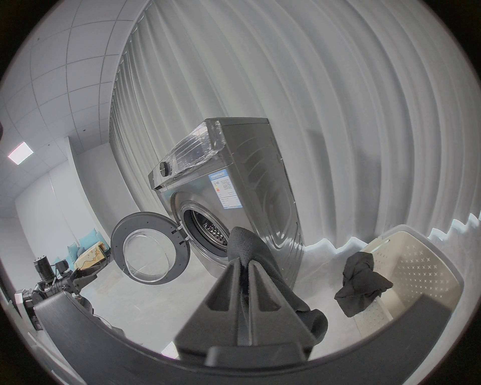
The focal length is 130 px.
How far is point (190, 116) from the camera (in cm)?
86.3
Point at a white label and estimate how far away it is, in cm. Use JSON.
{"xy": [221, 181], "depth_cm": 33.4}
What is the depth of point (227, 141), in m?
0.314
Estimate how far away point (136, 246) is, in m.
0.547
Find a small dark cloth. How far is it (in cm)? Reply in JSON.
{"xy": [246, 246], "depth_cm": 9.9}
